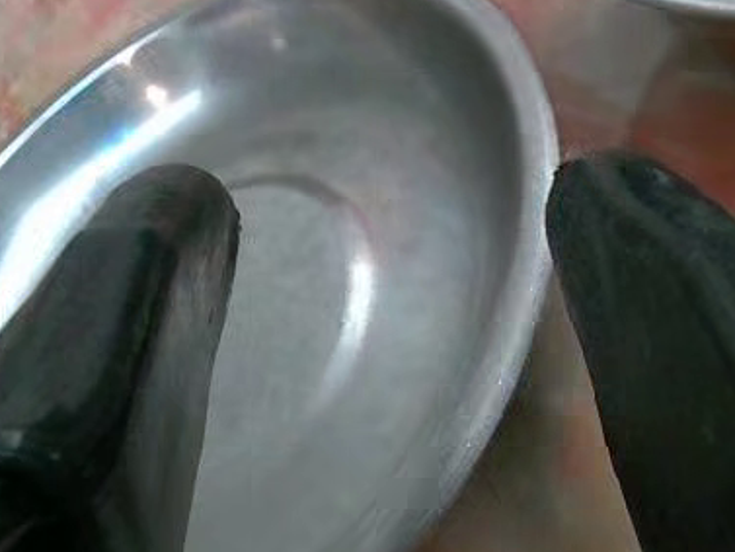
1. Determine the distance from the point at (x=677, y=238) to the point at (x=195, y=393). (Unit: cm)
Straight line: 4.9 cm.
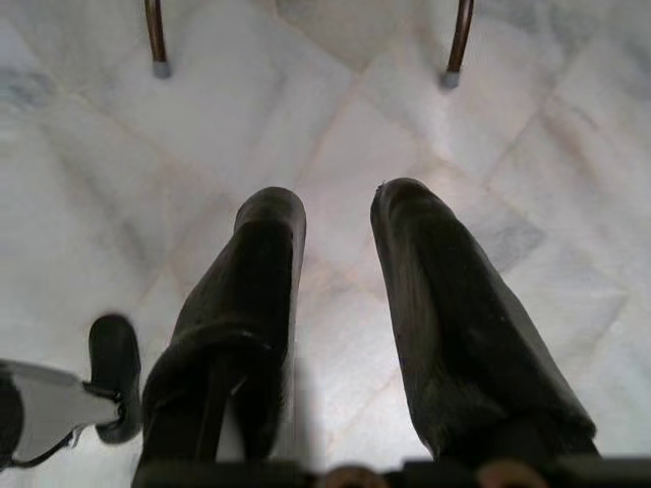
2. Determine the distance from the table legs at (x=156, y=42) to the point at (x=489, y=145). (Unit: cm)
Straight line: 53.3 cm.
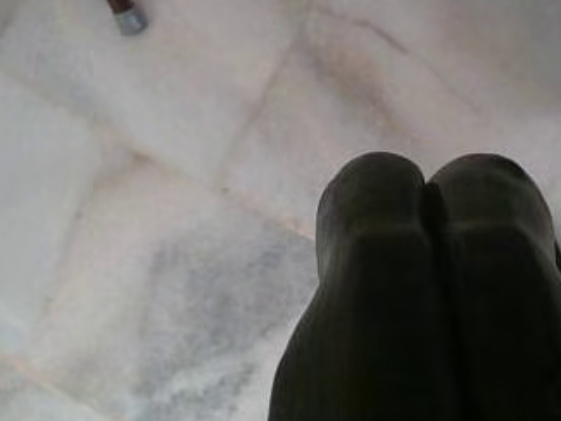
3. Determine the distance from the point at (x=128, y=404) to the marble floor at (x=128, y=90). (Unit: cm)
Straight line: 29.5 cm.
